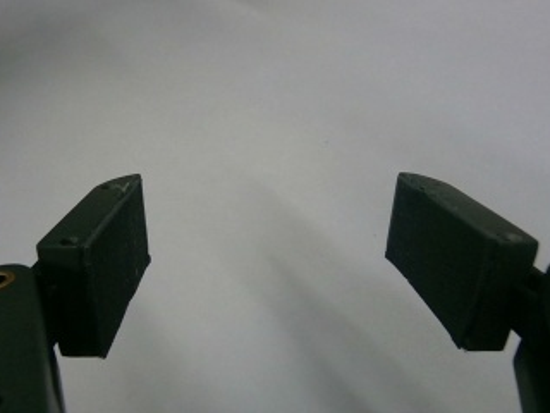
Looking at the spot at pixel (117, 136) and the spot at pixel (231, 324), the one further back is the spot at pixel (117, 136).
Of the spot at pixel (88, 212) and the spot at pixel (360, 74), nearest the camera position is the spot at pixel (88, 212).
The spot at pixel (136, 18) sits 0.291 meters from the camera.
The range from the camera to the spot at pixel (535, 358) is 0.072 meters.
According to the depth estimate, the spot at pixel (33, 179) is 0.217 meters from the camera.
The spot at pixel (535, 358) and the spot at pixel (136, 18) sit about 0.325 meters from each other.
